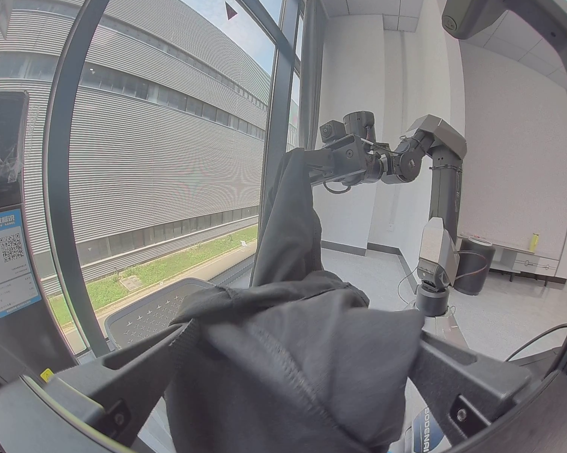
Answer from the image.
Estimate the camera's range to the spot at pixel x=333, y=63. Use millimetres. Tell me briefly.
1742 millimetres from the camera.
Distance, the spot at pixel x=387, y=154 to the spot at pixel x=121, y=167 (millimetres)? Tell me briefly.
Around 837 millimetres, point to point.
is the spot at pixel x=121, y=167 behind the spot at pixel x=208, y=132 depth-wise
no
Using depth, how far is the spot at pixel x=272, y=86 from the spot at pixel x=385, y=118 (millimetres)? Tell me briefly.
Looks like 1318 millimetres.
how far away is the spot at pixel x=272, y=86 from the camera in this shot
Use millimetres. Tell me briefly.
1339 millimetres from the camera.
How far off is the spot at pixel x=425, y=262 from whoever took this picture (millimetres)? Tell me briefly.
395 millimetres.
If you measured straight from the spot at pixel x=208, y=132 to the spot at pixel x=425, y=262 with a ruler, what would you get (millimetres)? Answer in a sentence.
It comes to 1089 millimetres.
